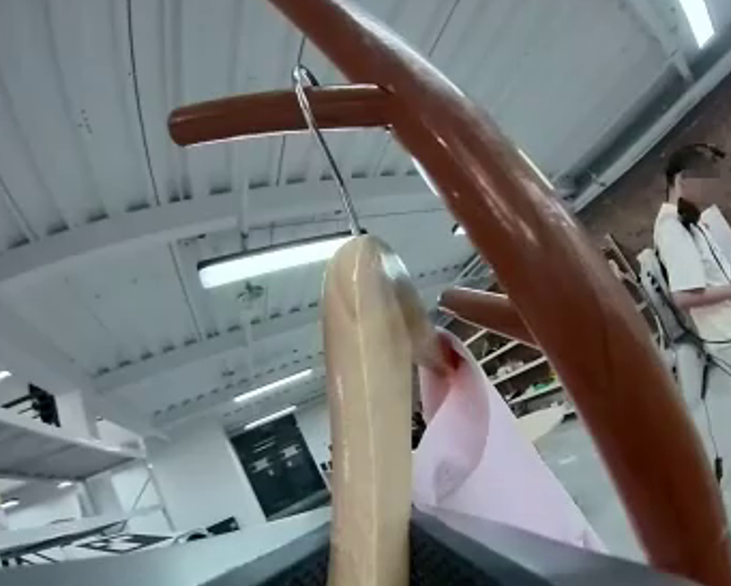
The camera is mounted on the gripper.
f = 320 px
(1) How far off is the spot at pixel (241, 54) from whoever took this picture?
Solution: 125 cm.
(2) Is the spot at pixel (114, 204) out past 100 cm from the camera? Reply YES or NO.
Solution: YES.
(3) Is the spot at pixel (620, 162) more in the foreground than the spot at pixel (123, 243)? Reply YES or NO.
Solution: NO.
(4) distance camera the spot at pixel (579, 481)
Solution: 220 cm.
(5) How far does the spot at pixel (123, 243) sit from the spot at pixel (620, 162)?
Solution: 449 cm.
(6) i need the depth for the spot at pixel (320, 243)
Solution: 216 cm.
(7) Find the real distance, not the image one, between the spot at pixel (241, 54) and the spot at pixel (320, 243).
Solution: 118 cm.
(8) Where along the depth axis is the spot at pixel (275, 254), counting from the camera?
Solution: 202 cm.
